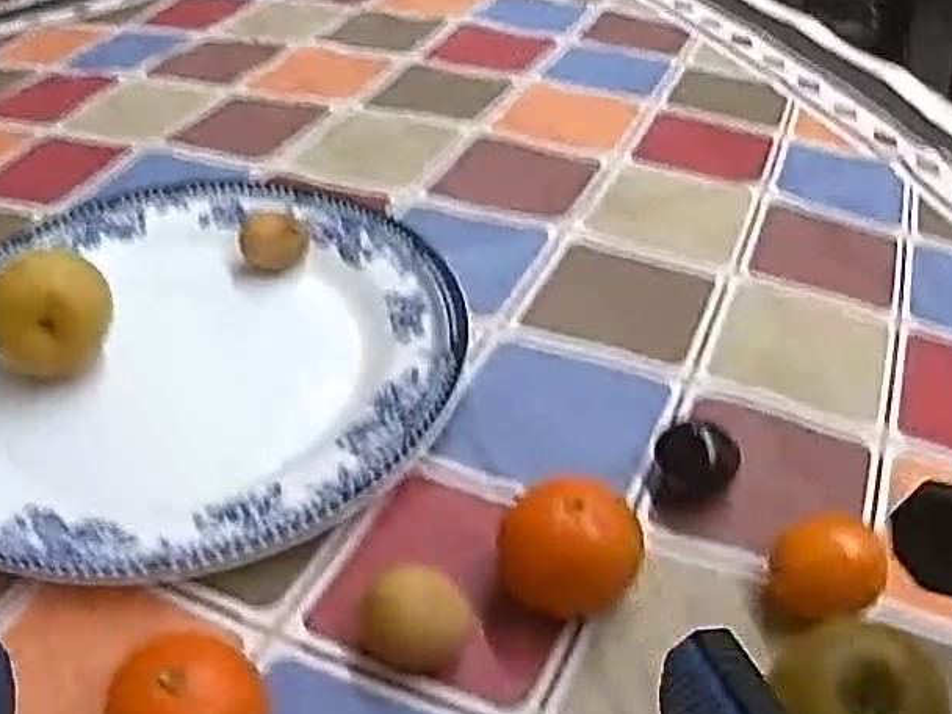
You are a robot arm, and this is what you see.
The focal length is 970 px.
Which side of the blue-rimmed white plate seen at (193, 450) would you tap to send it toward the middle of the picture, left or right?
left
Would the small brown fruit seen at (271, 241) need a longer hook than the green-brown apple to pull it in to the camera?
yes
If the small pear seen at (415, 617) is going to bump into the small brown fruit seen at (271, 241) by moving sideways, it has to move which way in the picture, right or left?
left
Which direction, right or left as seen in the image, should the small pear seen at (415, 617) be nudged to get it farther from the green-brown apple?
left
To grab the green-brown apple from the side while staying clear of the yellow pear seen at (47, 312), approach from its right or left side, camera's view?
right
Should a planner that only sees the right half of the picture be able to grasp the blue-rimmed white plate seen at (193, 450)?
no
